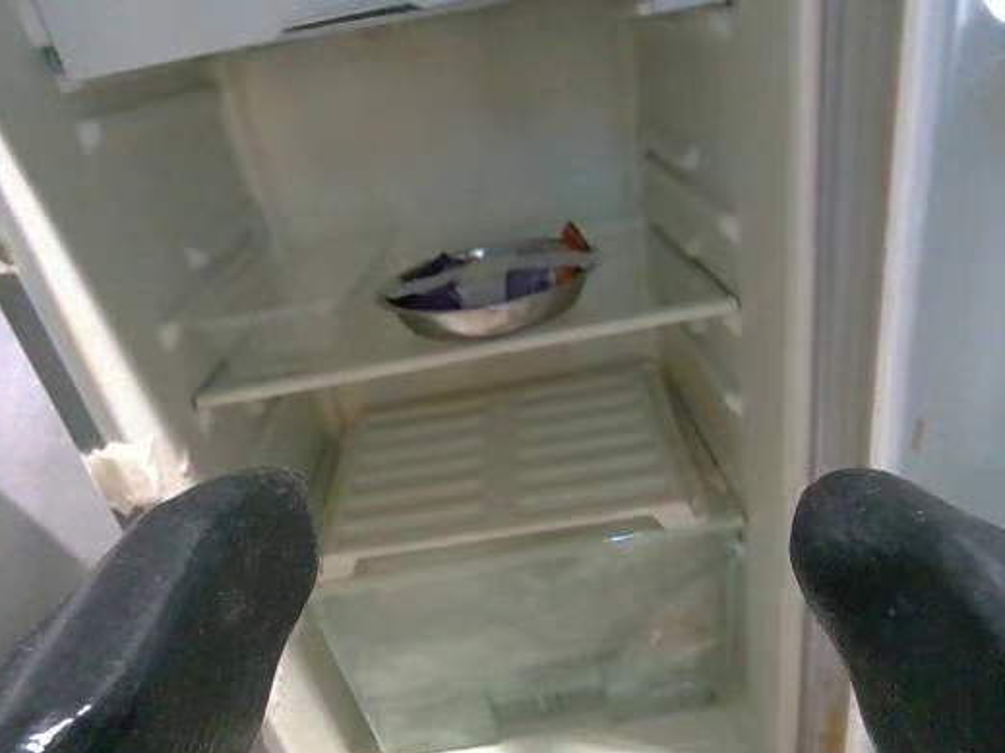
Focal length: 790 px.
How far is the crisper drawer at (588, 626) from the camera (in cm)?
69.9
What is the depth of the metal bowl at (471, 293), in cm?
56.7
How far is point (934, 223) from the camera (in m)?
0.291
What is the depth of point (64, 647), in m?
0.061
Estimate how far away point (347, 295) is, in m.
0.560
